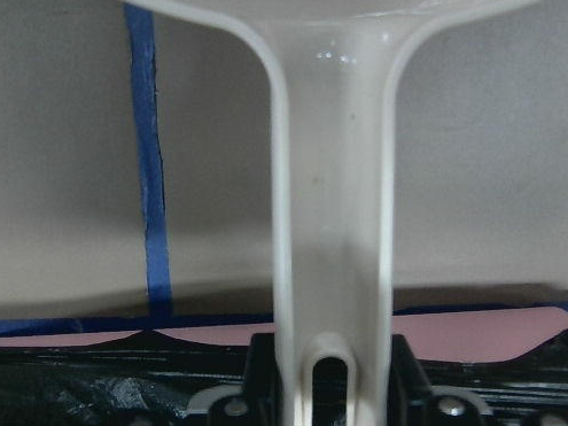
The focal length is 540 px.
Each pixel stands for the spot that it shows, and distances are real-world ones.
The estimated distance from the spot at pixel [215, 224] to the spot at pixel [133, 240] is 3.8 cm.
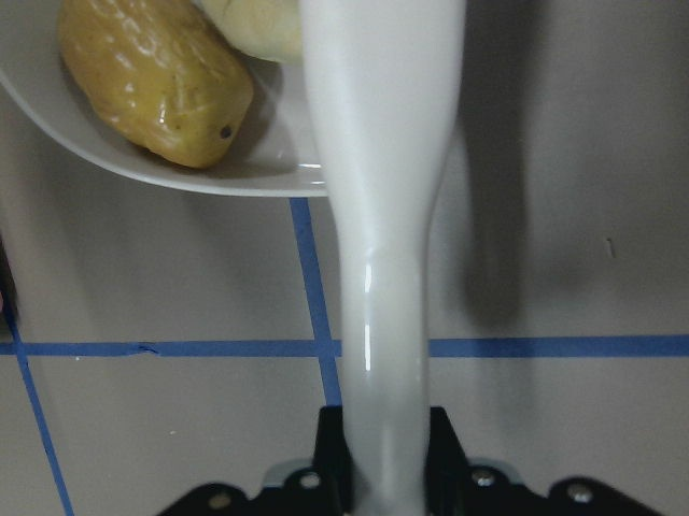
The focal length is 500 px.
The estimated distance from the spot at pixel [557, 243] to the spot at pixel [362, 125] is 12.8 cm.
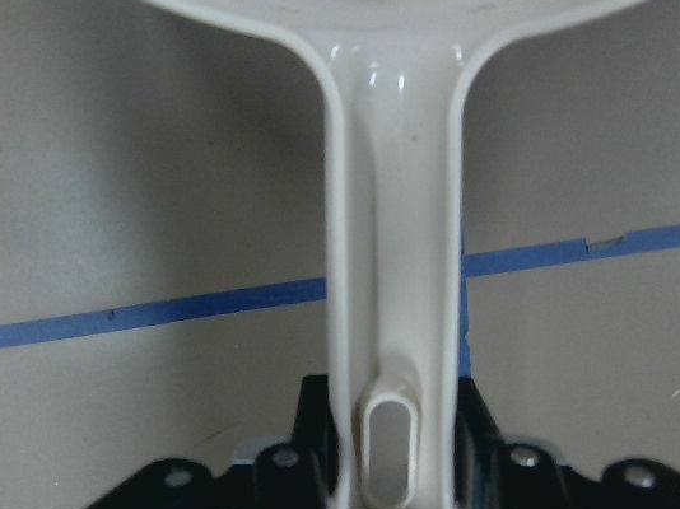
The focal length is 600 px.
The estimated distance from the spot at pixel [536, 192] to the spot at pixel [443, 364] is 11.5 cm.
